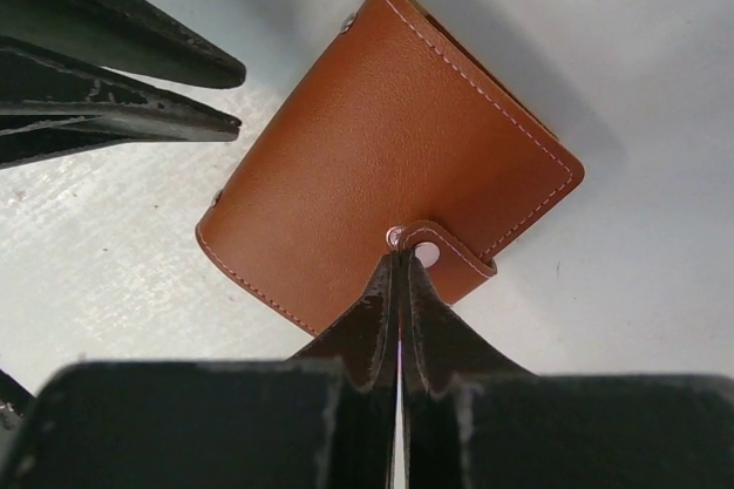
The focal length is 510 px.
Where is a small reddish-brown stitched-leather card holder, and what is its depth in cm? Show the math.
Position in the image: (402, 148)
Endpoints: (284, 103), (478, 285)
Apparent size = √((478 − 284)² + (285 − 103)²) = 266 px
Real size ≈ 7.9 cm
Depth = focal length × real size / apparent size = 510 × 7.9 / 266 = 15.1 cm
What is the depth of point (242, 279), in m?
0.168
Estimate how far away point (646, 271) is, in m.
0.176
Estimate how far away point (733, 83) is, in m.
0.144
